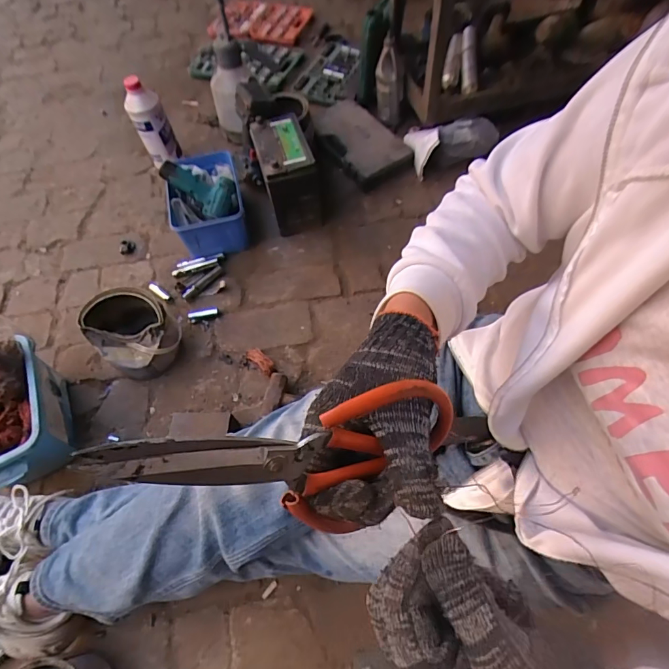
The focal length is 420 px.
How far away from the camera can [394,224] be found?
1.101 metres

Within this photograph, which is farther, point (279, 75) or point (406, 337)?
point (279, 75)

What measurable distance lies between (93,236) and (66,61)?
610 mm

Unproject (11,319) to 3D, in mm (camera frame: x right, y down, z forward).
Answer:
(-756, -34, 979)

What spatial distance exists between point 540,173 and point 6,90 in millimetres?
1567

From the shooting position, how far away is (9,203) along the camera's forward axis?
1.091 metres

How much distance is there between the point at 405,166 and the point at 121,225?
808mm

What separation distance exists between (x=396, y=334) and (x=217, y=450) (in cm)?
13.0

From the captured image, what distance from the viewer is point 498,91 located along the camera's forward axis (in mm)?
1172

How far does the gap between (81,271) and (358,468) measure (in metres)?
1.030

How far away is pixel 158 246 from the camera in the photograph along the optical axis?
1.042 metres

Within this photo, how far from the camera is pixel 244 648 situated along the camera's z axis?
686 millimetres

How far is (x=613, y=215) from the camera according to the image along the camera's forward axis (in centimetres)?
23.8

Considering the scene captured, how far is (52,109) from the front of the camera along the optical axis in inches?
46.96

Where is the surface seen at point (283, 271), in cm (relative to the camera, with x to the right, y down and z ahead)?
(-12.4, -15.2, 101.2)

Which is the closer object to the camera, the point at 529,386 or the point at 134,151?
the point at 529,386

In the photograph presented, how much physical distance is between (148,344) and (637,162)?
830 mm

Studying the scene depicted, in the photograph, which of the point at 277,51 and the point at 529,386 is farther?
the point at 277,51

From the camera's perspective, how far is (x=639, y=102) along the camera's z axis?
0.218 metres

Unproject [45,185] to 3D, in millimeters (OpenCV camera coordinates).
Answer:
(-765, -393, 1107)

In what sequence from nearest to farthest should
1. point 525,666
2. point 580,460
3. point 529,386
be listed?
point 525,666 → point 529,386 → point 580,460

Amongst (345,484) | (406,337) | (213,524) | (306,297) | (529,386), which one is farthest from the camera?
(306,297)

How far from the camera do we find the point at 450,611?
0.199 m
